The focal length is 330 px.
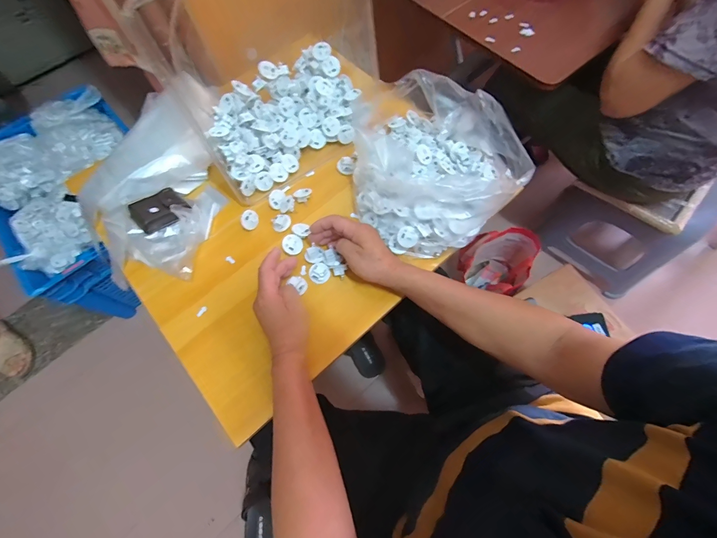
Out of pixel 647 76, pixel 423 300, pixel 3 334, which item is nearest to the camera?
pixel 423 300

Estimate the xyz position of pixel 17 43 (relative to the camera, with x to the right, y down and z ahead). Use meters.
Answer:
(-1.363, -0.899, 1.325)

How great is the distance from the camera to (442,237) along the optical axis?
0.504 m

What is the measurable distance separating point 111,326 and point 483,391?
1.144 meters

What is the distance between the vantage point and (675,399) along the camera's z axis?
24.1 cm

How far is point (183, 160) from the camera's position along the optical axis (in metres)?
0.607

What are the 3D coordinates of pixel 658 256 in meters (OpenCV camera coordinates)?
(0.724, -0.030, 0.802)

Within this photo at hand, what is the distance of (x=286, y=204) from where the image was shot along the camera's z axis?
56.0 cm

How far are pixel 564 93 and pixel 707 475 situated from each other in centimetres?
86.8

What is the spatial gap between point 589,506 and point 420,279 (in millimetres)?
279

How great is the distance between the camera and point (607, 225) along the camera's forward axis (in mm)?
838

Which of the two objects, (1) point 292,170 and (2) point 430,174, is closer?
(2) point 430,174

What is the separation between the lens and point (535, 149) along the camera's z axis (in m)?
1.138

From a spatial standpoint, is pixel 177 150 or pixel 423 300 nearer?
pixel 423 300

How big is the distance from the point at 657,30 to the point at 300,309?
690mm

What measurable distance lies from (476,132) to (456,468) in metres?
0.493

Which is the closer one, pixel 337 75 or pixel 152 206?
pixel 152 206

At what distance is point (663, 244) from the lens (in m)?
0.776

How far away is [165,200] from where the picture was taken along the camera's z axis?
21.52 inches

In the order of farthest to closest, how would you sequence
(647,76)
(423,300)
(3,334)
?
1. (3,334)
2. (647,76)
3. (423,300)

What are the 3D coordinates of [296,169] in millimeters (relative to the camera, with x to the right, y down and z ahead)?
(-111, -179, 600)

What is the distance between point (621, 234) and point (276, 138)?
84.5 cm

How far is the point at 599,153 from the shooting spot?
0.686m
